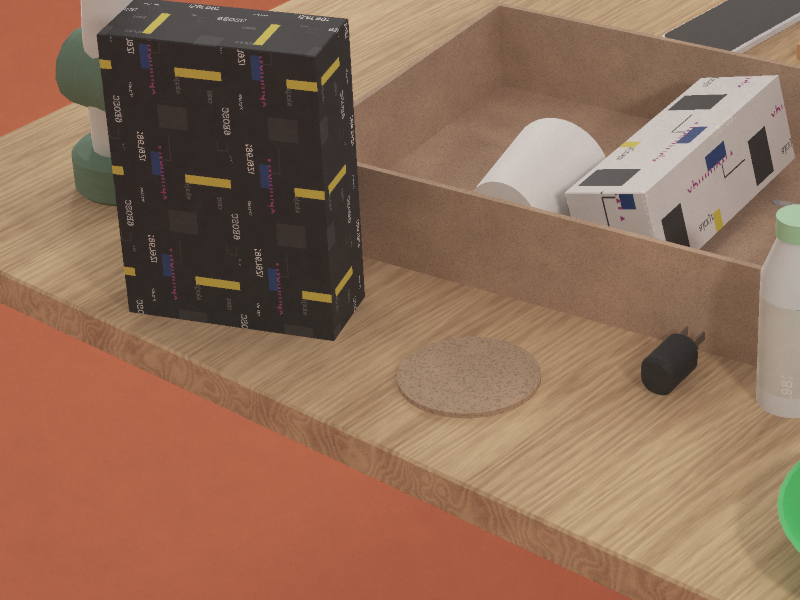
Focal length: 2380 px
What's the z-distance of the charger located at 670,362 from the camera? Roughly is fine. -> Approximately 5 ft
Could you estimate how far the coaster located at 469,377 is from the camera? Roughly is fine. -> Approximately 5 ft
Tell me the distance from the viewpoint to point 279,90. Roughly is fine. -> Approximately 5 ft
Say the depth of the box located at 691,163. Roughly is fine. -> Approximately 6 ft
